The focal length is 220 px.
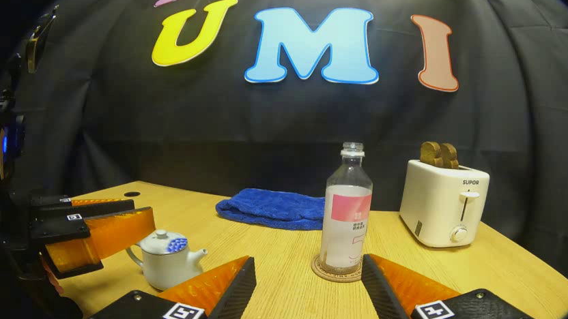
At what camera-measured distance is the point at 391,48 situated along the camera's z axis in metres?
0.48

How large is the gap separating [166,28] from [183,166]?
588 millimetres

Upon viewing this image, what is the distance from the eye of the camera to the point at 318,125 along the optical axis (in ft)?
1.72

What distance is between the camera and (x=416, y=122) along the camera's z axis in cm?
47.9

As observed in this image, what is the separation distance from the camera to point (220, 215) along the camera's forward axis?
0.46 metres

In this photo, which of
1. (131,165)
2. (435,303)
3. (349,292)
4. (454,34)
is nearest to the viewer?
(435,303)

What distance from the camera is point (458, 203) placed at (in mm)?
258

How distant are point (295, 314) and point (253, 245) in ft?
0.58

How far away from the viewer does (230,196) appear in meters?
0.60

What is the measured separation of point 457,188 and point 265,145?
1.458ft

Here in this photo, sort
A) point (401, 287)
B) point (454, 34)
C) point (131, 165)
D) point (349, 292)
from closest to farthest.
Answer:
1. point (401, 287)
2. point (349, 292)
3. point (454, 34)
4. point (131, 165)

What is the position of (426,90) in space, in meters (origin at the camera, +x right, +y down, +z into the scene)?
(0.379, -0.221, 0.468)

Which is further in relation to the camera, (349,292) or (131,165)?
(131,165)

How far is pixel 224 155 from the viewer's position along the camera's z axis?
583mm

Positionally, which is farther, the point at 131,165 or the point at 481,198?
the point at 131,165

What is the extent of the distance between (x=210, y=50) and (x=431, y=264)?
2.588 ft

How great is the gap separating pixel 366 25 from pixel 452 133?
432mm

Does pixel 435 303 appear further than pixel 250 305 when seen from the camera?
No

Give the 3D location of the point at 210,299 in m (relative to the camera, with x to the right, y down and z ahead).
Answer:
(-0.039, 0.077, 0.081)

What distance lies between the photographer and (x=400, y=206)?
497 mm

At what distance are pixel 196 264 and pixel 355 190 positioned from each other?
20.9cm

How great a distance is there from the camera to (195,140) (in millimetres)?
595

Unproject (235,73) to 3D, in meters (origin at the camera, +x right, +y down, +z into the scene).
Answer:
(-0.140, -0.271, 0.549)
